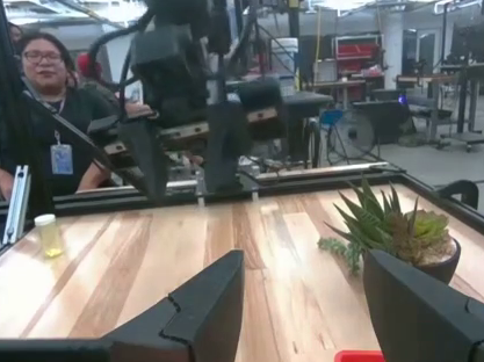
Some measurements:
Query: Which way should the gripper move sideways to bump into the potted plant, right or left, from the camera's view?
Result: right
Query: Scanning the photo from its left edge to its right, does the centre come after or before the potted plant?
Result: before
